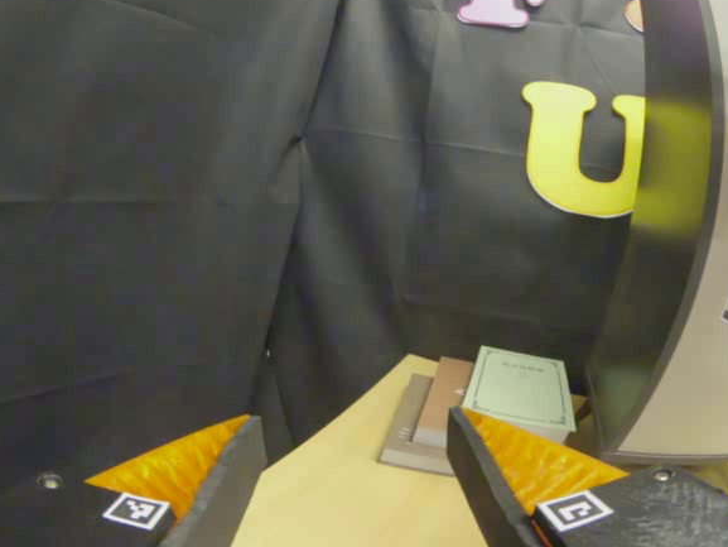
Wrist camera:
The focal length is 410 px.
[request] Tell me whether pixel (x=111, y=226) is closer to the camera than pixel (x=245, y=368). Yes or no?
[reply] Yes.
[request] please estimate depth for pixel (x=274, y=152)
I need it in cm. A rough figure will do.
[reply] Pixel (x=274, y=152) sits about 84 centimeters away.
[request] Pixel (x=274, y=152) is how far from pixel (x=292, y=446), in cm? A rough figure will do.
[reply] Looks like 96 centimeters.
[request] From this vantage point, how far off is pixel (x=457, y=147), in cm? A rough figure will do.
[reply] Around 84 centimeters.
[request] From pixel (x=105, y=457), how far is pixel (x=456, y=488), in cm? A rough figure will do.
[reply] They're about 70 centimeters apart.
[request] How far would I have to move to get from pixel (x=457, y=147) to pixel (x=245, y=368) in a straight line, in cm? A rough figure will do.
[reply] Around 76 centimeters.
